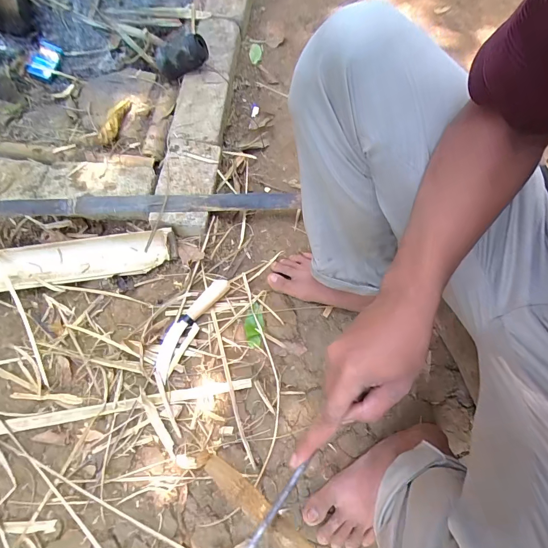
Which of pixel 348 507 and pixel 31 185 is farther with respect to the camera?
pixel 31 185

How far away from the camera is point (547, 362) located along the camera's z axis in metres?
0.328

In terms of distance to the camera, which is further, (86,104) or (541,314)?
(86,104)

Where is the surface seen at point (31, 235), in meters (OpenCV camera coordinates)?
(-0.477, -0.075, 0.680)

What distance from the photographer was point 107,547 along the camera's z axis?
506 millimetres

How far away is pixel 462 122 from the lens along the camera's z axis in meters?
0.323

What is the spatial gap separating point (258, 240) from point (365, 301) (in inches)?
9.73

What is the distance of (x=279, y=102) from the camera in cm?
89.1

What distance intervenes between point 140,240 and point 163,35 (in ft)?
2.523

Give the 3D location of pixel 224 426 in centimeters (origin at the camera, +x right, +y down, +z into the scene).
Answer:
(-8.1, 24.7, 56.0)

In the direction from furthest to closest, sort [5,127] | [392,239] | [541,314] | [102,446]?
[5,127] → [102,446] → [392,239] → [541,314]

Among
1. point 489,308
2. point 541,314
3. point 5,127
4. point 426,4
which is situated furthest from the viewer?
point 426,4

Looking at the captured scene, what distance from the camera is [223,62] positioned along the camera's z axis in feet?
2.871

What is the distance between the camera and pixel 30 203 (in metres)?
0.628

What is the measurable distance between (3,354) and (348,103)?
694mm

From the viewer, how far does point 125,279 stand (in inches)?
25.70

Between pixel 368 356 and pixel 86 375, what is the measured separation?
1.662 feet

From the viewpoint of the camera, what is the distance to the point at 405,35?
12.50 inches

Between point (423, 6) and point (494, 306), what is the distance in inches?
45.49

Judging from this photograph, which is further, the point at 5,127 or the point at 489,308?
the point at 5,127

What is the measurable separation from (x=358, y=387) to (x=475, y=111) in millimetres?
263

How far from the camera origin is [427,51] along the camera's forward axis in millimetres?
322

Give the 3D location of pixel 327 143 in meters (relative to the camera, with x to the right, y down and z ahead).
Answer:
(0.060, -0.147, 0.387)
